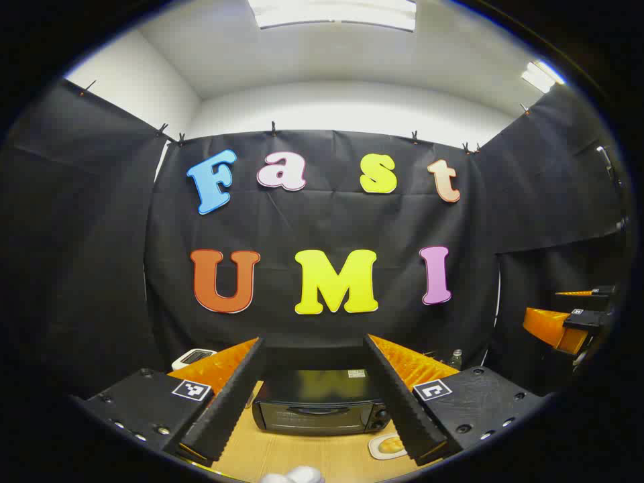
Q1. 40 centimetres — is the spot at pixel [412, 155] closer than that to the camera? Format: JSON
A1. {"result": false}

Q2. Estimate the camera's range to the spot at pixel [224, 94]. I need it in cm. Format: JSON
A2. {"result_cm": 119}

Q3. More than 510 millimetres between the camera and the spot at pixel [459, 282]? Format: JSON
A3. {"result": true}

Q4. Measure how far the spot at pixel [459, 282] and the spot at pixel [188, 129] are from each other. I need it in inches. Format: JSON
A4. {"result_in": 77}

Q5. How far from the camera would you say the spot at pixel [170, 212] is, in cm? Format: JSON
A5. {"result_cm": 81}

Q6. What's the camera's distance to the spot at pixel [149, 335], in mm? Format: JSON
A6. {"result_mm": 631}

